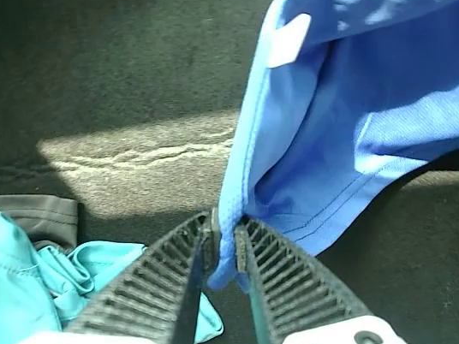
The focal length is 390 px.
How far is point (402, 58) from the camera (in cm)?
20.8
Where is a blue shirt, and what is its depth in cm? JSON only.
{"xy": [380, 111], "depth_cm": 21.5}
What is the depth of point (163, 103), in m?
0.29
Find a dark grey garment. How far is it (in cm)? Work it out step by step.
Location: (38, 210)
Edge pixels: (31, 240), (41, 194)
Apparent span = √((41 − 31)² + (240 − 194)²) = 47 px
Actual span ≈ 3.4 cm
Depth = focal length × actual span ÷ apparent span = 390 × 3.4 ÷ 47 = 28.2 cm
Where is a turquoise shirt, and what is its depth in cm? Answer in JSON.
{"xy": [29, 279], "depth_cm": 26.6}
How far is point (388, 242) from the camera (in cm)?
27.7
